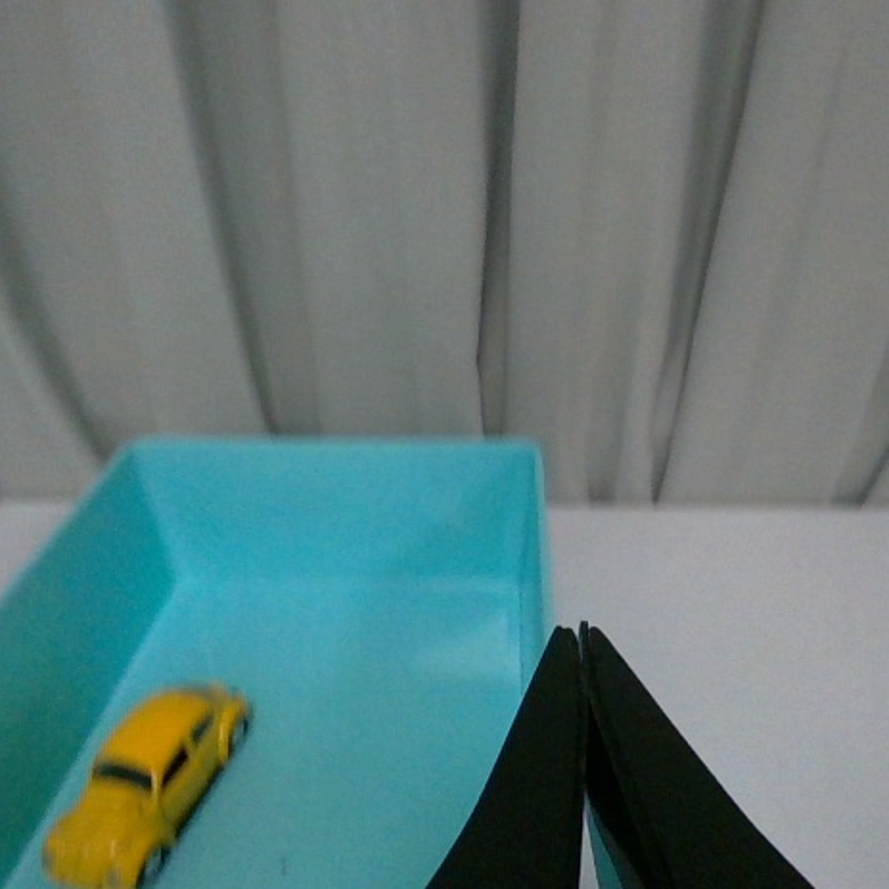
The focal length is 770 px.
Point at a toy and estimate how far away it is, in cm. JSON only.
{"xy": [152, 775], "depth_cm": 32.2}
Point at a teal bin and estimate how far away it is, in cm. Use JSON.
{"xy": [368, 646], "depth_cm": 44.1}
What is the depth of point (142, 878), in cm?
31.6
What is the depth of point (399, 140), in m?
0.406
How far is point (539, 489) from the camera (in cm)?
40.3
